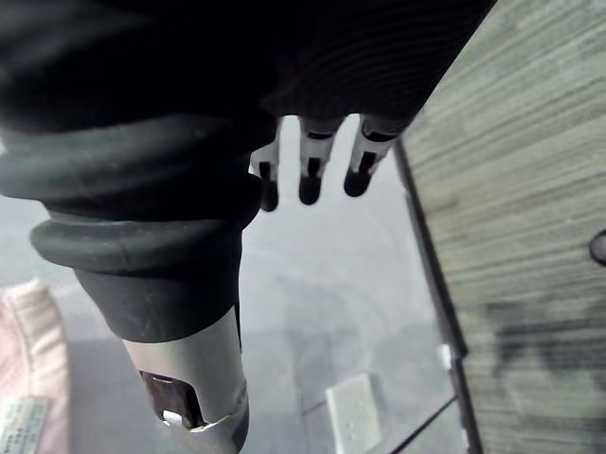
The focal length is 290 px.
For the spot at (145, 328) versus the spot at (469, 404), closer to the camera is the spot at (145, 328).
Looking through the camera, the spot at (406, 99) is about 8.2 centimetres away.
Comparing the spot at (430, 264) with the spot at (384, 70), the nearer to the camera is the spot at (384, 70).
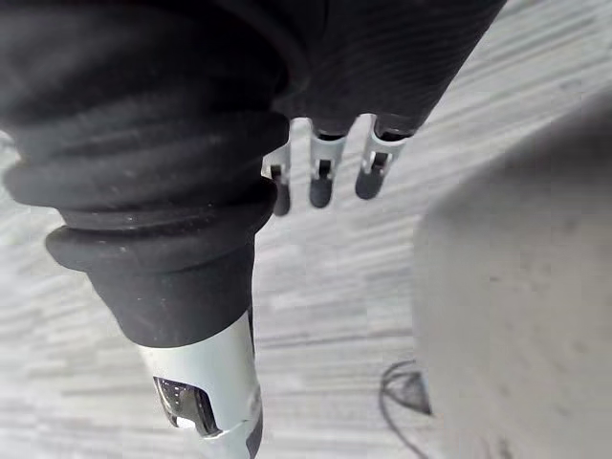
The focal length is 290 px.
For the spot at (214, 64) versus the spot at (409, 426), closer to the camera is the spot at (214, 64).
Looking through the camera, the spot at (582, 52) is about 47.2 centimetres away.
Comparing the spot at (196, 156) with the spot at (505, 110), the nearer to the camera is the spot at (196, 156).
